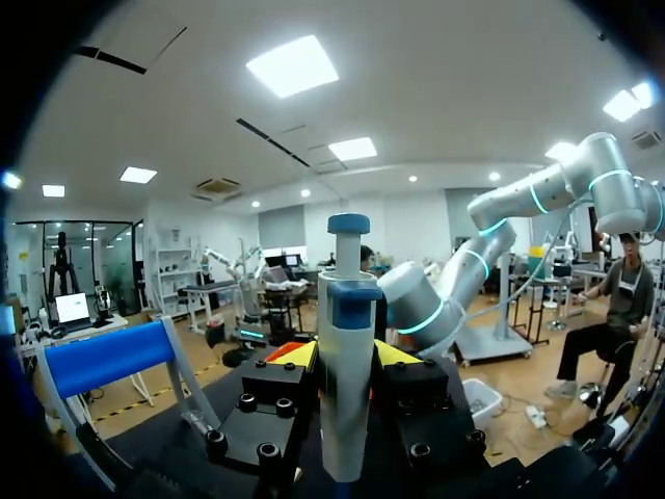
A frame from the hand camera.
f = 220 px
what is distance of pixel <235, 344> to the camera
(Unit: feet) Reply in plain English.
Pixel <235, 344> is at a depth of 8.4 feet.
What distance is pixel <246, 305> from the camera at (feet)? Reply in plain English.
Looking through the camera, pixel <246, 305> is about 9.2 feet away.
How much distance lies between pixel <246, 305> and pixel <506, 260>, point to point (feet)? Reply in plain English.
As the crow flies, pixel <246, 305> to pixel <506, 260> is 10.6 feet.
